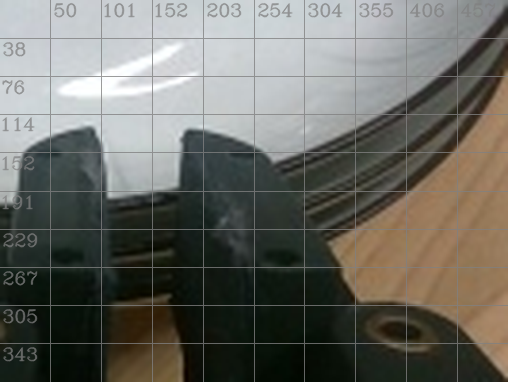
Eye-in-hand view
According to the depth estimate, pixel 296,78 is 6.8 inches from the camera.
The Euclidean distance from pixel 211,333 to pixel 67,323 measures 0.7 inches.
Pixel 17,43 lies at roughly 6.8 inches from the camera.
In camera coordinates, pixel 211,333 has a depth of 3.4 inches.
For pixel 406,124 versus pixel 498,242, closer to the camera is pixel 406,124.
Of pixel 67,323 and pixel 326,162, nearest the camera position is pixel 67,323.
